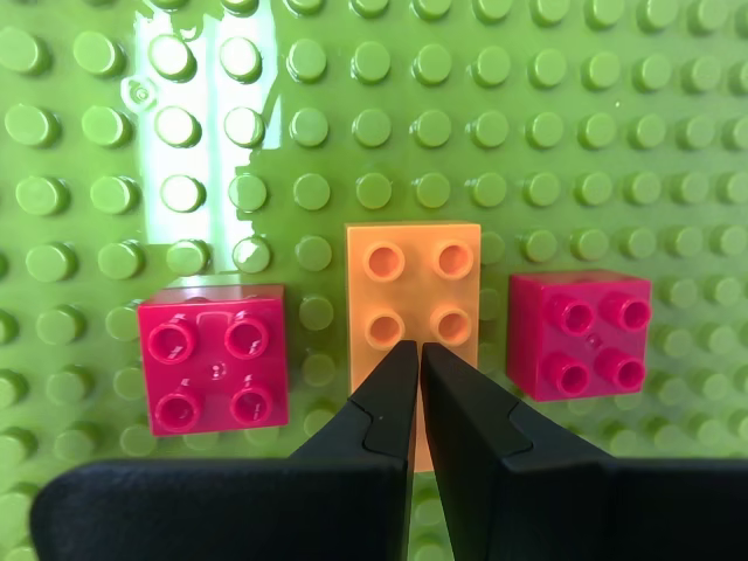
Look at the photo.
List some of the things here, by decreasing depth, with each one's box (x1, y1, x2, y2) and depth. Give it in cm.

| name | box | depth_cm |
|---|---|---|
| magenta toy brick | [507, 270, 651, 401] | 11.8 |
| green studded baseplate | [0, 0, 748, 561] | 11.3 |
| orange toy brick | [347, 223, 480, 471] | 11.3 |
| magenta toy brick | [138, 285, 289, 436] | 10.8 |

